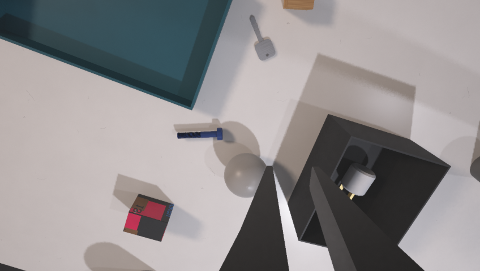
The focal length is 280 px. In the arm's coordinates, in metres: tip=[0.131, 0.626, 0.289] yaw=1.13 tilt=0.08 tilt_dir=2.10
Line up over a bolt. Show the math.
Bolt: pixel (202, 134)
Going straight down, the gripper lands at: (254, 79)
Gap right in the image ≈ -0.077 m
Gap up in the image ≈ -0.079 m
Image right, in the arm's axes = (cos(yaw), sin(yaw)) = (cos(1.13), sin(1.13)) = (0.427, 0.904)
Image up, in the arm's axes = (-sin(yaw), cos(yaw)) = (-0.904, 0.427)
Move = gap right × image right + gap up × image up = -0.077 × (0.427, 0.904) + (-0.079) × (-0.904, 0.427) = (0.039, -0.103) m
Target = tip + move = (0.131, 0.626) + (0.039, -0.103) = (0.170, 0.523) m
Distance to move = √(0.039² + (-0.103)²) = 0.110 m
Lined up already (within 0.02 m)? 0.110 ≥ 0.02, so no
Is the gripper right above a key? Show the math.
Key: pixel (262, 43)
Going straight down, the gripper lands at: (254, 79)
Gap right in the image ≈ 0.009 m
Gap up in the image ≈ 0.049 m
Image right, in the arm's axes = (cos(yaw), sin(yaw)) = (cos(1.13), sin(1.13)) = (0.427, 0.904)
Image up, in the arm's axes = (-sin(yaw), cos(yaw)) = (-0.904, 0.427)
Move = gap right × image right + gap up × image up = 0.009 × (0.427, 0.904) + 0.049 × (-0.904, 0.427) = (-0.040, 0.029) m
Target = tip + move = (0.131, 0.626) + (-0.040, 0.029) = (0.091, 0.655) m
Distance to move = √((-0.040)² + 0.029²) = 0.049 m
Lined up (within 0.02 m)? 0.049 ≥ 0.02, so no
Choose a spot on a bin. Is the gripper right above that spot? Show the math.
Bin: pixel (390, 186)
Going straight down, the gripper lands at: (254, 79)
Gap right in the image ≈ 0.221 m
Gap up in the image ≈ -0.169 m
Image right, in the arm's axes = (cos(yaw), sin(yaw)) = (cos(1.13), sin(1.13)) = (0.427, 0.904)
Image up, in the arm's axes = (-sin(yaw), cos(yaw)) = (-0.904, 0.427)
Move = gap right × image right + gap up × image up = 0.221 × (0.427, 0.904) + (-0.169) × (-0.904, 0.427) = (0.247, 0.128) m
Target = tip + move = (0.131, 0.626) + (0.247, 0.128) = (0.378, 0.754) m
Distance to move = √(0.247² + 0.128²) = 0.278 m
Lined up (within 0.02 m)? 0.278 ≥ 0.02, so no
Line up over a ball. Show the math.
Ball: pixel (244, 174)
Going straight down, the gripper lands at: (254, 79)
Gap right in the image ≈ -0.016 m
Gap up in the image ≈ -0.120 m
Image right, in the arm's axes = (cos(yaw), sin(yaw)) = (cos(1.13), sin(1.13)) = (0.427, 0.904)
Image up, in the arm's axes = (-sin(yaw), cos(yaw)) = (-0.904, 0.427)
Move = gap right × image right + gap up × image up = -0.016 × (0.427, 0.904) + (-0.120) × (-0.904, 0.427) = (0.102, -0.066) m
Target = tip + move = (0.131, 0.626) + (0.102, -0.066) = (0.233, 0.560) m
Distance to move = √(0.102² + (-0.066)²) = 0.121 m
Lined up already (within 0.02 m)? 0.121 ≥ 0.02, so no
